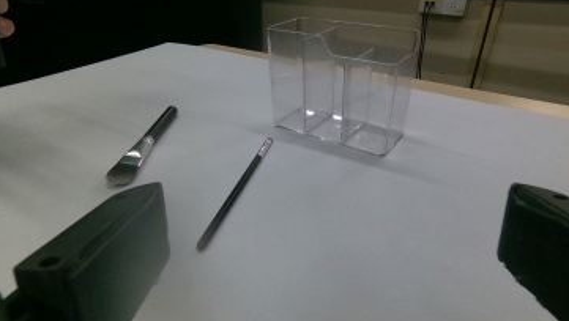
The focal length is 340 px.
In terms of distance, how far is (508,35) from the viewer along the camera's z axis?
126.0 cm

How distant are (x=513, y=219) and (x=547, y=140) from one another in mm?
318

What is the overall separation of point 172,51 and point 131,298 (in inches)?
25.03

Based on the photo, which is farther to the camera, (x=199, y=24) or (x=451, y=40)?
(x=451, y=40)

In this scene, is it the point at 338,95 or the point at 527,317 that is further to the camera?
the point at 338,95

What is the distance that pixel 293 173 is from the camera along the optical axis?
29.3cm

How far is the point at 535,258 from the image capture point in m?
0.073

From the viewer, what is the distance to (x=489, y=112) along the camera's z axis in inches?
14.86

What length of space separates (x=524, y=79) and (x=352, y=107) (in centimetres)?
135.8

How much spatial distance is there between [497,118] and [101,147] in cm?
41.5

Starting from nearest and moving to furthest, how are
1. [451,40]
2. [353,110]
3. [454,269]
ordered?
[454,269], [353,110], [451,40]

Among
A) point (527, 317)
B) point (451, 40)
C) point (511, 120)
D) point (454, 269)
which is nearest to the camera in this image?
point (527, 317)

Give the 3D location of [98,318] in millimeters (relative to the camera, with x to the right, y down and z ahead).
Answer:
(-34, 29, 64)

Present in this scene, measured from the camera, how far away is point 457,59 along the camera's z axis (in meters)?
1.388

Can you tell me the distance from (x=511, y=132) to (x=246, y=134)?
0.270 meters

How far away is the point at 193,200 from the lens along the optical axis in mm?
268

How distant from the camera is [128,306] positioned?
74 millimetres

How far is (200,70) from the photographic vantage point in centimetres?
54.4

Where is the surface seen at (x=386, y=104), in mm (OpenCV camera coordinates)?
(85, -46, 280)

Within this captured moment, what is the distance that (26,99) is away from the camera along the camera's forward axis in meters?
0.459

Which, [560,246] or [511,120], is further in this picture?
[511,120]

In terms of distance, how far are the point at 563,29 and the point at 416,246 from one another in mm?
1400

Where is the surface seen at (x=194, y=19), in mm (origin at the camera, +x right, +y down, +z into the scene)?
(-299, -473, 1176)
